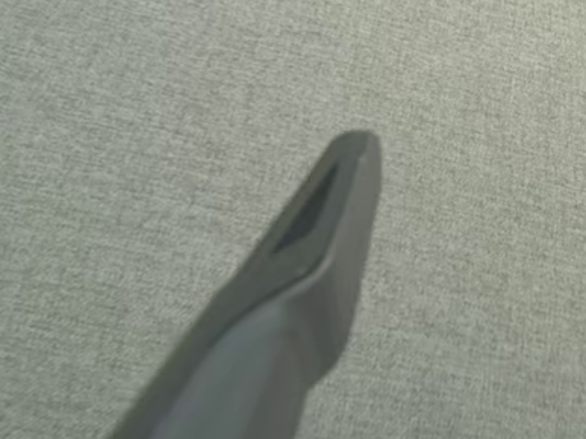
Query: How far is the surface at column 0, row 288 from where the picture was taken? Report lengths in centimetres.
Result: about 20.3 centimetres
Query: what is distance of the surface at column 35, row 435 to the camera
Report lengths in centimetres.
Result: about 19.6 centimetres
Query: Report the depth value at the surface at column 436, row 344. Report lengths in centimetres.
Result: about 20.1 centimetres
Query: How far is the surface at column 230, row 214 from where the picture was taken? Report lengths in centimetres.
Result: about 21.1 centimetres
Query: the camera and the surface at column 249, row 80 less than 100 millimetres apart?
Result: no
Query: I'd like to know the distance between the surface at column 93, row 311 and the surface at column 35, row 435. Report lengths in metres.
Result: about 0.029 metres
